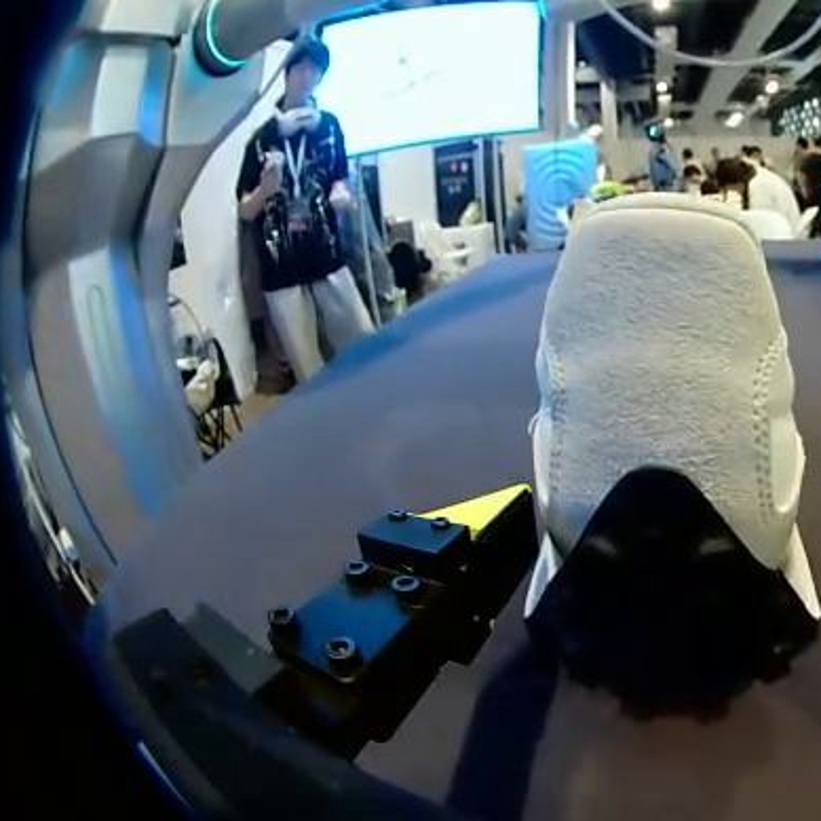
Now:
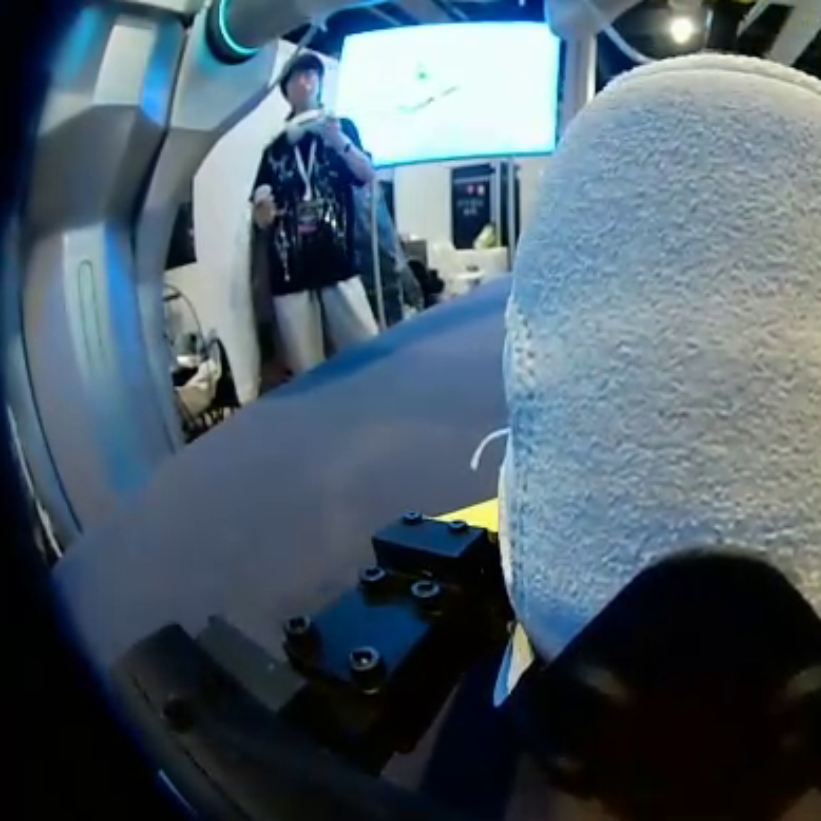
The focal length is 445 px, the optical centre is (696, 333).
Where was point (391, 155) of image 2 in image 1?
[374, 141]
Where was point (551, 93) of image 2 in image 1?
[533, 69]
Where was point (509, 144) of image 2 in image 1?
[493, 124]
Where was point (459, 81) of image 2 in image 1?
[439, 64]
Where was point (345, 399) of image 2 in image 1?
[364, 393]
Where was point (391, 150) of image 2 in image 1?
[374, 136]
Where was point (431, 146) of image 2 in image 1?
[414, 130]
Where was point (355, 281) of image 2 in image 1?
[344, 271]
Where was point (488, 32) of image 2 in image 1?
[469, 14]
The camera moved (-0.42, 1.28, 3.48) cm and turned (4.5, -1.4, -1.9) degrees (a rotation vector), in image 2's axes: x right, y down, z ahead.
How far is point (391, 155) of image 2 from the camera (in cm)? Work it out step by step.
Same point in image 1: (374, 141)
Lens distortion: too large to triangulate
Depth: about 144.3 cm
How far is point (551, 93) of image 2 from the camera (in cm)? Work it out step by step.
Same point in image 1: (533, 69)
Lens distortion: too large to triangulate
Depth: about 167.4 cm
